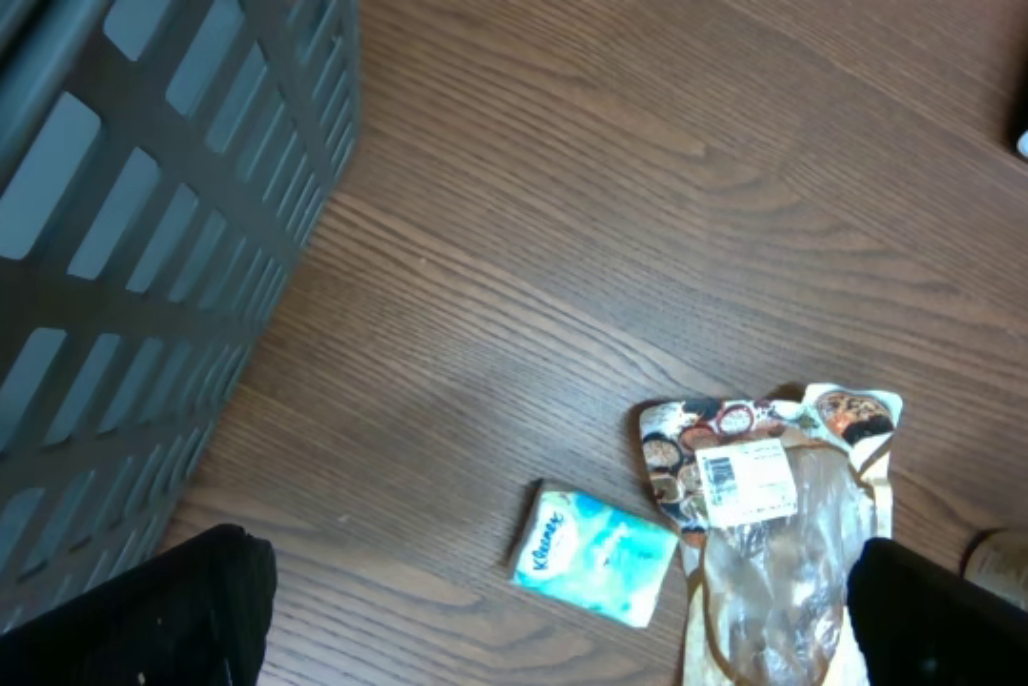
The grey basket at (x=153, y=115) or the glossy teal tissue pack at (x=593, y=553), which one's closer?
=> grey basket
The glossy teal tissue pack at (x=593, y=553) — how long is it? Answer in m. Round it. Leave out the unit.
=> 0.07
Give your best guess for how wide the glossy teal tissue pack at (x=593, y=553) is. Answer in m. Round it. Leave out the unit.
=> 0.05
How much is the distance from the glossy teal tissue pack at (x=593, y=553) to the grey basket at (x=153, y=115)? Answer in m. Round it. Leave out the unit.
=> 0.26
